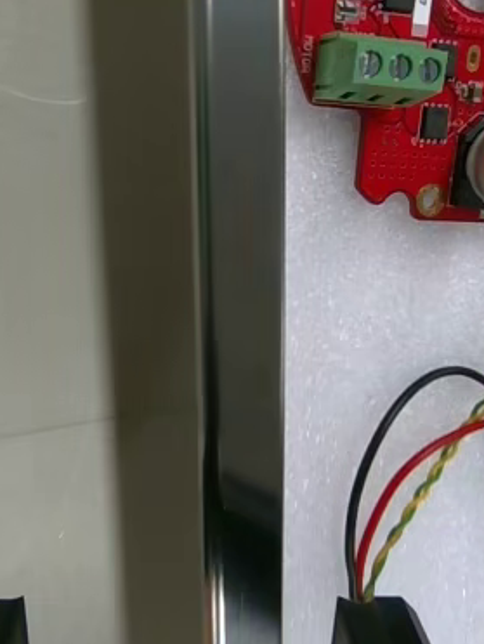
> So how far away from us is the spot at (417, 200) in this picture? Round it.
roughly 6 in
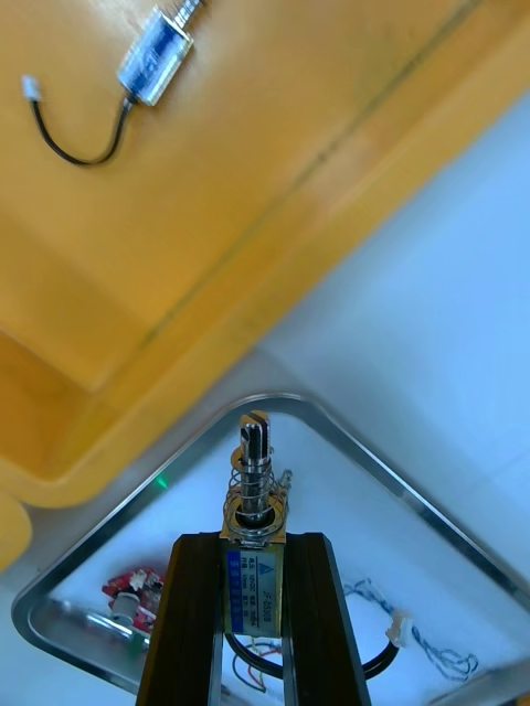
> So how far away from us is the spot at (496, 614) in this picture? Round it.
roughly 13 in
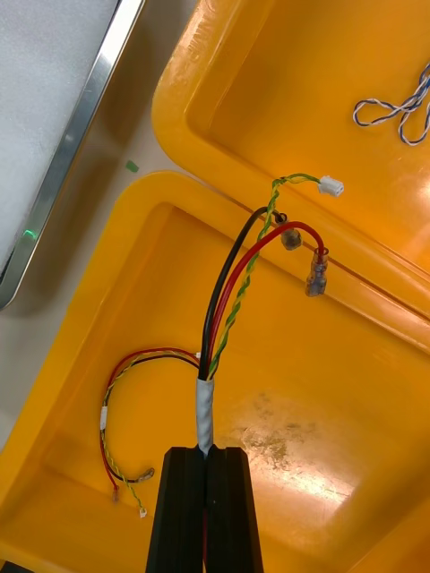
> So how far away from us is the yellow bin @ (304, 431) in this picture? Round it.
roughly 11 in
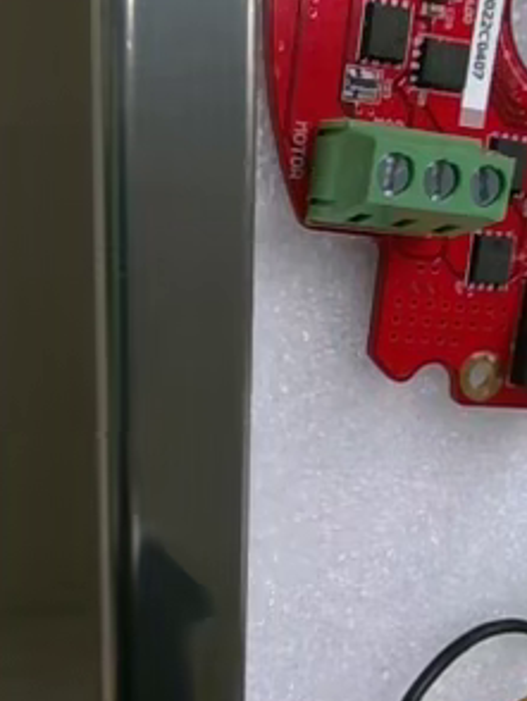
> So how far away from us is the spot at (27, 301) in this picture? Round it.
roughly 4 in
